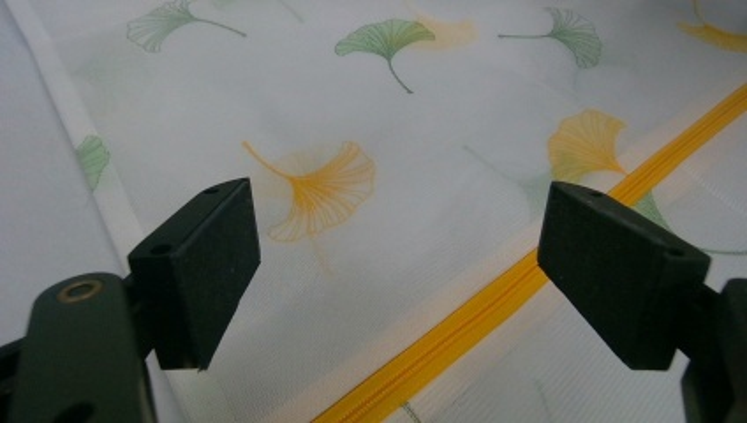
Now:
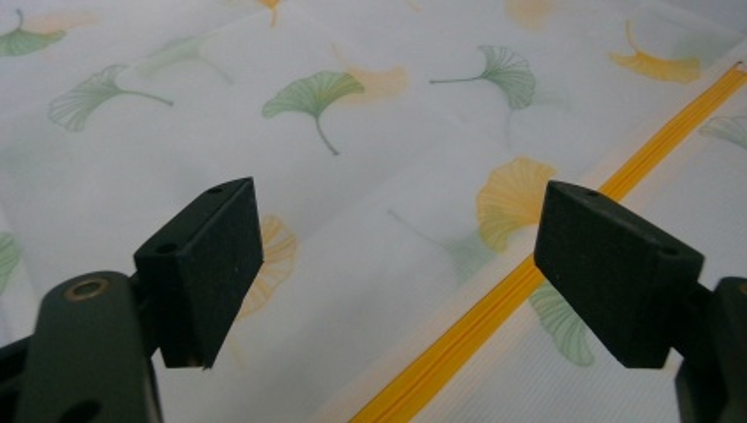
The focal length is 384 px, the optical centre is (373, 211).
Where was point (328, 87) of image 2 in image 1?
[399, 32]
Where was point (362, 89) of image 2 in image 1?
[432, 37]
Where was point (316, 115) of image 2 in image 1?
[388, 57]
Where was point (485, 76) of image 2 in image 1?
[552, 35]
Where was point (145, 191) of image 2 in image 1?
[224, 110]
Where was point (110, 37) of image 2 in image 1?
out of view
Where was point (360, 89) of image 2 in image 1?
[430, 37]
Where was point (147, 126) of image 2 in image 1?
[222, 53]
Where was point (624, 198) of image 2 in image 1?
[692, 154]
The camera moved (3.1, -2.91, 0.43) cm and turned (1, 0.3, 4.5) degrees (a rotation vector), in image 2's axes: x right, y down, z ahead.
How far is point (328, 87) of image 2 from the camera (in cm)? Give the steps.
Same point in image 1: (399, 32)
Lens distortion: small
Without the rotation = (399, 32) rotated by (-1, -0.3, -4.5) degrees = (383, 39)
Disparity in x = 383 - 328 = 55 px
Pixels from centre = 383 - 373 = 10 px
Depth = (focal length * move right - pixels from centre * move ahead) / disparity = (384 * 3.1 - 10 * 0.43) / 55 = (1190.4 - 4.3) / 55 = 1186.1 / 55 = 21.6 cm
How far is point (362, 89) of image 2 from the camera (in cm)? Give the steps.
Same point in image 1: (432, 37)
Lens distortion: small
Without the rotation = (432, 37) rotated by (-1, -0.3, -4.5) degrees = (416, 41)
Disparity in x = 416 - 362 = 54 px
Pixels from centre = 416 - 373 = 43 px
Depth = (focal length * move right - pixels from centre * move ahead) / disparity = (384 * 3.1 - 43 * 0.43) / 54 = (1190.4 - 18.49) / 54 = 1171.91 / 54 = 21.7 cm
